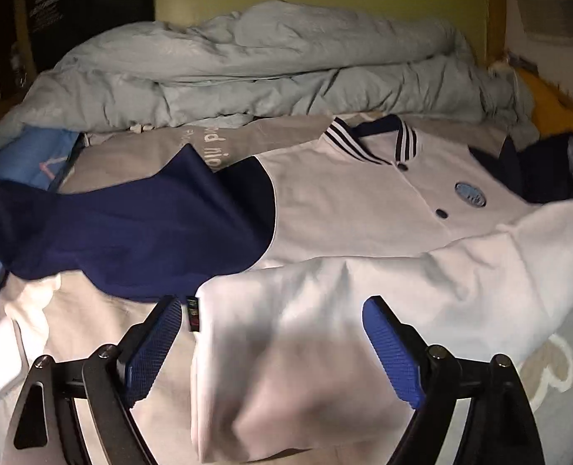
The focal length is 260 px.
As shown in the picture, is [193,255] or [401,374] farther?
[193,255]

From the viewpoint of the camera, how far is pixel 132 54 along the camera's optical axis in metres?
0.378

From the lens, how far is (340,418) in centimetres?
12.8

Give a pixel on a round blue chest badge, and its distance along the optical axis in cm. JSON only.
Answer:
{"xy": [470, 194], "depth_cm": 32.6}

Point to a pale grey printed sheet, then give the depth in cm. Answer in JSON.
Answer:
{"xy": [95, 315], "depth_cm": 19.1}

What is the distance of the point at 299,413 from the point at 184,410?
0.279ft

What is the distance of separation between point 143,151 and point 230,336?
43.8 centimetres

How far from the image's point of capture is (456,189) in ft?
1.099

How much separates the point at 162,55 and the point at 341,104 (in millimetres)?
394

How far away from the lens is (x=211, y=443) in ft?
0.376

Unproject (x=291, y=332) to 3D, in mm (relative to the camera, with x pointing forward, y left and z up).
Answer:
(163, -4, -67)

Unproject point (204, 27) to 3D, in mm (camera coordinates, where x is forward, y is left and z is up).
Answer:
(428, 181, 471)

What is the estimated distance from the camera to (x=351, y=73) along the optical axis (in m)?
0.481

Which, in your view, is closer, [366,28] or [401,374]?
[401,374]

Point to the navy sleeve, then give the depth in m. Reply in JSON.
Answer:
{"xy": [114, 230], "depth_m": 0.267}

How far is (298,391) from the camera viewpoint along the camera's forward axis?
13.8cm

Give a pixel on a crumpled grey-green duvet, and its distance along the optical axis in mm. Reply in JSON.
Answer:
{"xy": [255, 67], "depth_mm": 426}

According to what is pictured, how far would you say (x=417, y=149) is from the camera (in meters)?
0.411

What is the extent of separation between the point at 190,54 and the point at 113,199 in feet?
1.048

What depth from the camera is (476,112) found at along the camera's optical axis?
1.757 ft
